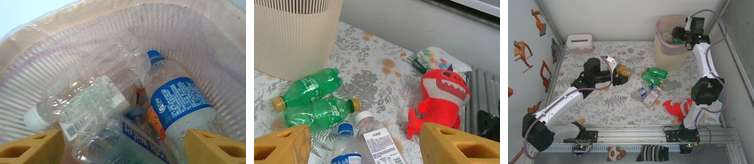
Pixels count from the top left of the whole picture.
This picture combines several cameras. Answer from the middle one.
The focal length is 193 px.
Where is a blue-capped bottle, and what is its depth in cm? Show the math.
Location: (346, 159)
Endpoints: (332, 150), (359, 150)
Apparent size = 359 - 332 = 27 px
Real size ≈ 4.7 cm
Distance = focal length · real size / apparent size = 193 · 4.7 / 27 = 33.6 cm
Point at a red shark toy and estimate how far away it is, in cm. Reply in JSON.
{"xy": [441, 96], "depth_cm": 44.6}
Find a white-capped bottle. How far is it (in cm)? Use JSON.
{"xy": [380, 150], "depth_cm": 35.1}
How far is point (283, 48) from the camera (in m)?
0.394
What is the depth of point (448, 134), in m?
0.079
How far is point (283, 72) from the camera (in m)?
0.446
